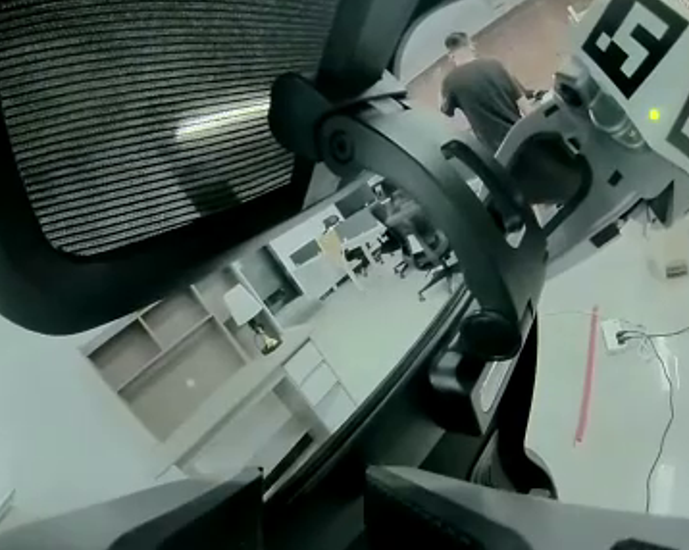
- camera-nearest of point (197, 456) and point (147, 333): point (197, 456)
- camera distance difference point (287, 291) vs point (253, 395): 4015 millimetres
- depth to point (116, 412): 976 millimetres
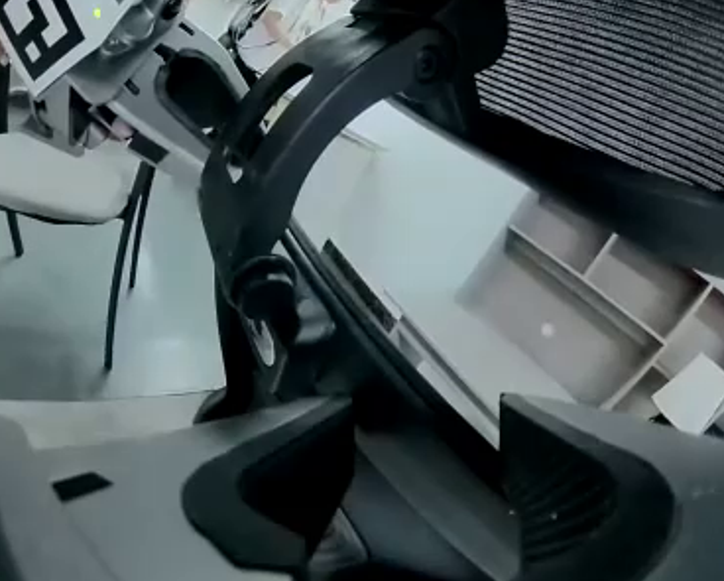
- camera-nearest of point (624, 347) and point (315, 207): point (624, 347)
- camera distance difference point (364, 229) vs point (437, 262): 320 millimetres
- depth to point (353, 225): 1510 millimetres
